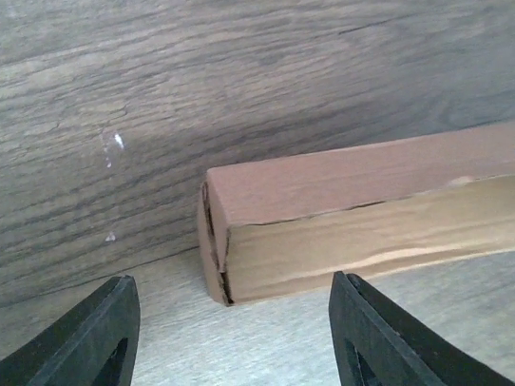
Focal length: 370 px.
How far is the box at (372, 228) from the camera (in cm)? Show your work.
Actual size ≈ 5.4 cm
Edges: (360, 146), (380, 274)
Apparent size = √((380 - 360)² + (274 - 146)²) = 130 px
Depth = focal length · actual size / apparent size = 370 · 5.4 / 130 = 15.4 cm
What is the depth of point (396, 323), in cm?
6.5
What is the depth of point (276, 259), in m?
0.146
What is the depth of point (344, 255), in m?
0.150
